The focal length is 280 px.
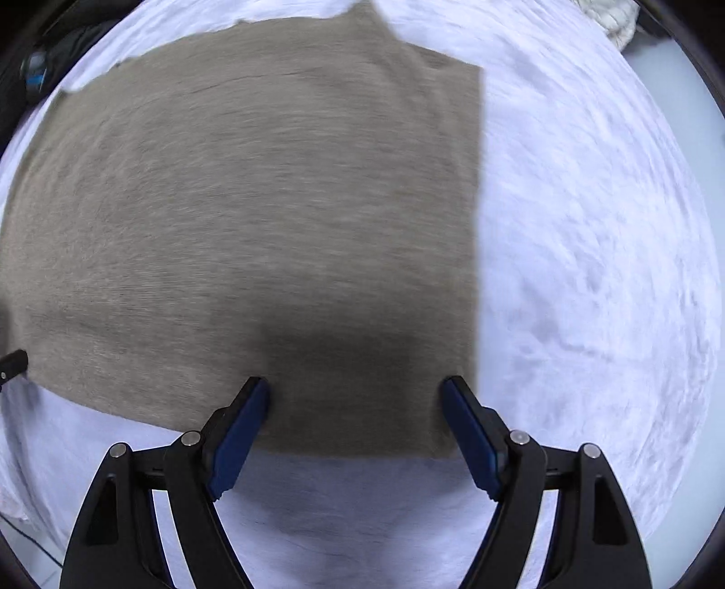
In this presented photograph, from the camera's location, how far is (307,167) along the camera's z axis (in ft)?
0.414

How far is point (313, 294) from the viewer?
122mm

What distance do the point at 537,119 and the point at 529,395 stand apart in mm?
185

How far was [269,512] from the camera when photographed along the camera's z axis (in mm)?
114

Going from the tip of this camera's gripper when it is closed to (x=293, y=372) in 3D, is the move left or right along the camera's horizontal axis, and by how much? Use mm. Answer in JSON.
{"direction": "left", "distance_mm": 29}

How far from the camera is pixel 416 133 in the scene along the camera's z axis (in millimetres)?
127

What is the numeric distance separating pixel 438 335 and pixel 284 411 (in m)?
0.079

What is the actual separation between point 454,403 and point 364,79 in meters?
0.185

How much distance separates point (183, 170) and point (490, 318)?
0.184 m

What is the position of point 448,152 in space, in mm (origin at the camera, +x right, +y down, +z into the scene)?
(49, -84, 127)

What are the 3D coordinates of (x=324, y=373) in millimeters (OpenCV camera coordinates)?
(-14, 28, 120)

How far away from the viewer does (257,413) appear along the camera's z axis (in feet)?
0.327

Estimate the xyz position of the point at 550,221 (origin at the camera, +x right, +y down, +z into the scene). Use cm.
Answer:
(11.4, -5.2, 12.9)

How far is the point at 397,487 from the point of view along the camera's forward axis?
12.0 cm

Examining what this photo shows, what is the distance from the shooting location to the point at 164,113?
0.122 m

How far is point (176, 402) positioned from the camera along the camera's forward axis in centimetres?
11.4

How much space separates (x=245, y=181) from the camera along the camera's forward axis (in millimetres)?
123

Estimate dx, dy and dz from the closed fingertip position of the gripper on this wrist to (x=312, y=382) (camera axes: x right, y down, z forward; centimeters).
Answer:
(-2.0, -0.4, -1.0)

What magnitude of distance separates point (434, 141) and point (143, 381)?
0.203 m

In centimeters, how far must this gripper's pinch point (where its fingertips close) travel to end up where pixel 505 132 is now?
17.4

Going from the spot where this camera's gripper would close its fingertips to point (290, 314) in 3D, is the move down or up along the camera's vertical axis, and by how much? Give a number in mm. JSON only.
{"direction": "up", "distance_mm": 34}

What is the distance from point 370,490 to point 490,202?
162mm
